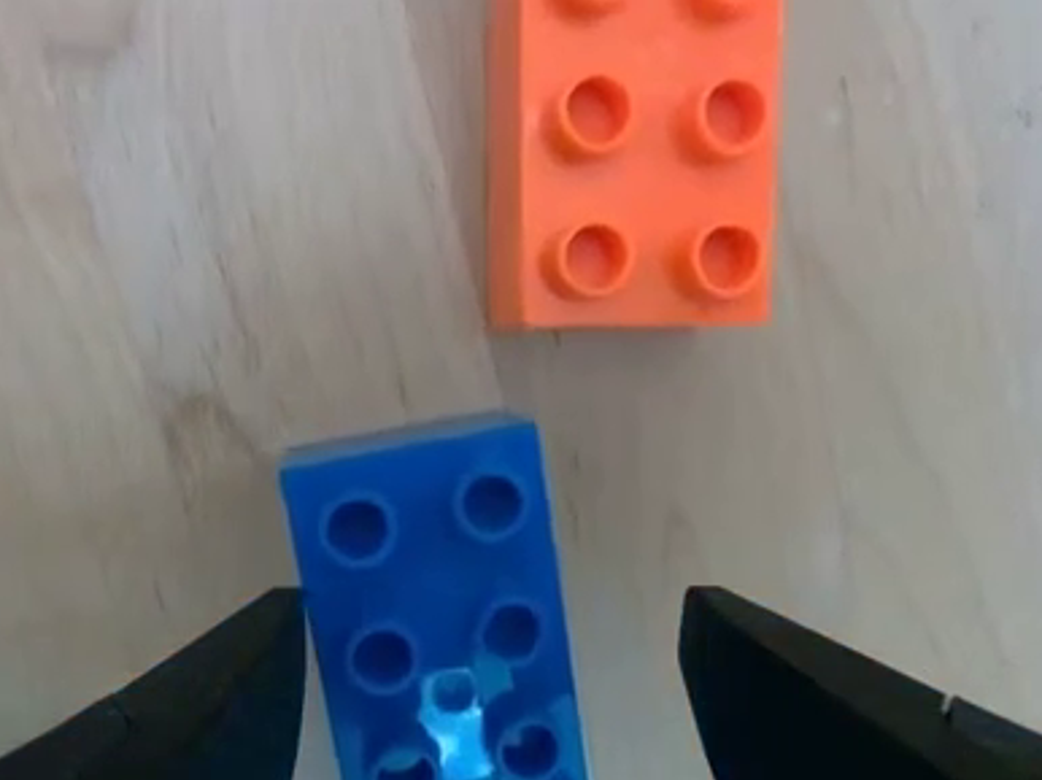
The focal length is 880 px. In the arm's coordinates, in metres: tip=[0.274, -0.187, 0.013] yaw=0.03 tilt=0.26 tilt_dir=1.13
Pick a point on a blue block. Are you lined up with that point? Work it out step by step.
Blue block: pixel (433, 667)
Spot straight below the gripper: (493, 619)
Error right in the image ≈ -0.008 m
Error up in the image ≈ -0.004 m
Image right, in the arm's axes = (cos(yaw), sin(yaw)) = (cos(0.03), sin(0.03)) = (1.000, 0.030)
Image up, in the arm's axes = (-sin(yaw), cos(yaw)) = (-0.030, 1.000)
Move = error right * image right + error up * image up = -0.008 * (1.000, 0.030) + (-0.004) * (-0.030, 1.000) = (-0.008, -0.004) m
Target = tip + move = (0.274, -0.187) + (-0.008, -0.004) = (0.266, -0.191) m
Distance to move = sqrt((-0.008)^2 + (-0.004)^2) = 0.009 m
Lined up (within 0.02 m)? 0.009 < 0.02, so yes
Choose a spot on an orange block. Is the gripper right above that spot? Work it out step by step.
Orange block: pixel (627, 147)
Spot straight below the gripper: (493, 619)
Error right in the image ≈ 0.014 m
Error up in the image ≈ 0.056 m
Image right, in the arm's axes = (cos(yaw), sin(yaw)) = (cos(0.03), sin(0.03)) = (1.000, 0.030)
Image up, in the arm's axes = (-sin(yaw), cos(yaw)) = (-0.030, 1.000)
Move = error right * image right + error up * image up = 0.014 * (1.000, 0.030) + 0.056 * (-0.030, 1.000) = (0.012, 0.056) m
Target = tip + move = (0.274, -0.187) + (0.012, 0.056) = (0.286, -0.131) m
Distance to move = sqrt(0.012^2 + 0.056^2) = 0.057 m
Lined up (within 0.02 m)? 0.057 >= 0.02, so no
